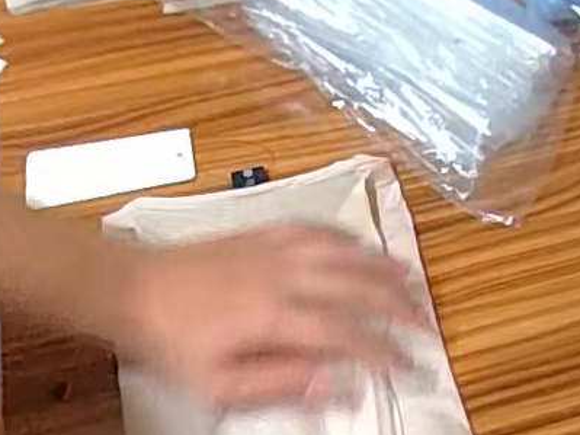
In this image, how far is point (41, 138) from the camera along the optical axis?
64.5 centimetres

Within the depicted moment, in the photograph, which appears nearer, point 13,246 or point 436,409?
point 13,246

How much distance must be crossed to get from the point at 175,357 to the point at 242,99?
9.84 inches

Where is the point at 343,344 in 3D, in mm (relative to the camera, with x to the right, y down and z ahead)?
(31, 70, 473)

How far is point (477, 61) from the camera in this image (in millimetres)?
584

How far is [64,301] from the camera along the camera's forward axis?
0.453 m

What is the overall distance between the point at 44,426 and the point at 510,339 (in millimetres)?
299

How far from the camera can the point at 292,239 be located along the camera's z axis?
50.4cm

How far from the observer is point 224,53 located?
0.663m

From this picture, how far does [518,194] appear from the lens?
60.0 centimetres

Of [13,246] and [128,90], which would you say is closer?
[13,246]

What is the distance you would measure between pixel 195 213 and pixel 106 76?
0.151m

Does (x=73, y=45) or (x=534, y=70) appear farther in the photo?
(x=73, y=45)

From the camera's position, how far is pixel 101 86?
0.660 metres

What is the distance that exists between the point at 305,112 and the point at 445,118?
0.365 feet

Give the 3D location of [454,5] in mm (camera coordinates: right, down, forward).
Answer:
(125, -161, 605)

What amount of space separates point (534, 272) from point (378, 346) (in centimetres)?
15.3

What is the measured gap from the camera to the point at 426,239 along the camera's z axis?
58.3 centimetres

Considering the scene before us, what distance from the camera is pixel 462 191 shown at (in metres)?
0.600

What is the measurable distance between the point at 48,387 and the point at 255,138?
0.734 feet

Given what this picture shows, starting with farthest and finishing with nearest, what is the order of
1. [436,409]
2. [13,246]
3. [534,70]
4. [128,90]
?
[128,90], [534,70], [436,409], [13,246]

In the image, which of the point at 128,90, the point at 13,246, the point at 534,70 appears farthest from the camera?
the point at 128,90

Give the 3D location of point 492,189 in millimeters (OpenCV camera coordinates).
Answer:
(150, -21, 601)
